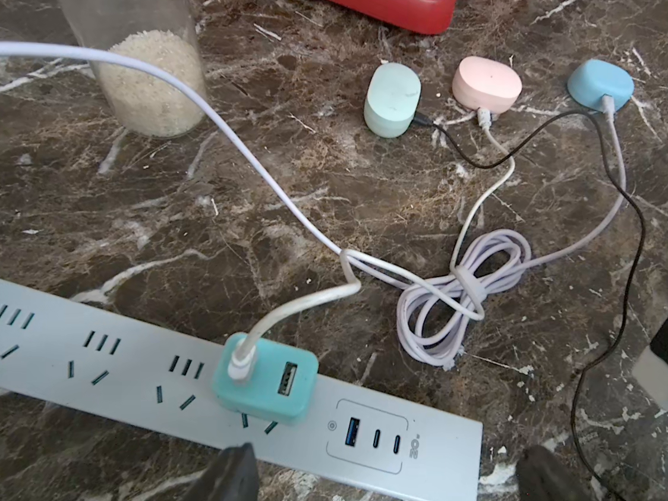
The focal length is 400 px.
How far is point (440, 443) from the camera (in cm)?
21.1
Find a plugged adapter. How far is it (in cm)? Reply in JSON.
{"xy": [264, 384], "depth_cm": 16.1}
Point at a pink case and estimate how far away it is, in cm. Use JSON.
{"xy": [487, 81], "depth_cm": 34.4}
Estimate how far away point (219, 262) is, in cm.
25.6
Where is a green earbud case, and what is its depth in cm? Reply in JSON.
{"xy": [392, 98], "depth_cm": 31.0}
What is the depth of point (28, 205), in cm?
24.4
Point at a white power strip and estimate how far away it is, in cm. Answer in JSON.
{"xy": [440, 467], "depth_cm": 20.6}
